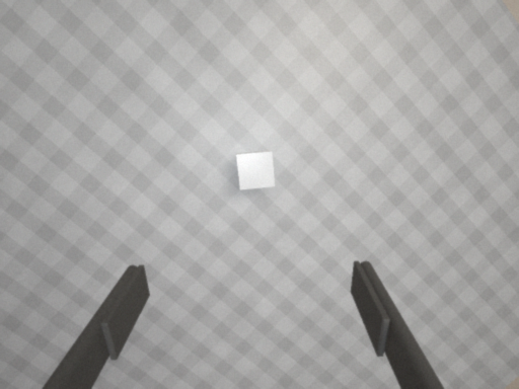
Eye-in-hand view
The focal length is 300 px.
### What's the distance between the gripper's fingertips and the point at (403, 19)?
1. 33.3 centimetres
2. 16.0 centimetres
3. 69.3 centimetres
1. 33.3 centimetres

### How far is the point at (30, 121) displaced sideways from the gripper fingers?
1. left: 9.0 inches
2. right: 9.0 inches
1. left: 9.0 inches

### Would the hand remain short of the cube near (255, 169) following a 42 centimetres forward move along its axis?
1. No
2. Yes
1. No

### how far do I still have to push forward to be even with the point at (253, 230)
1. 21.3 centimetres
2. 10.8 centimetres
1. 21.3 centimetres

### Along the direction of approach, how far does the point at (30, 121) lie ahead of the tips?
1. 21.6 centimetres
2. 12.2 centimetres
1. 21.6 centimetres

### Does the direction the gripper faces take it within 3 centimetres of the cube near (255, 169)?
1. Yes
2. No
1. Yes

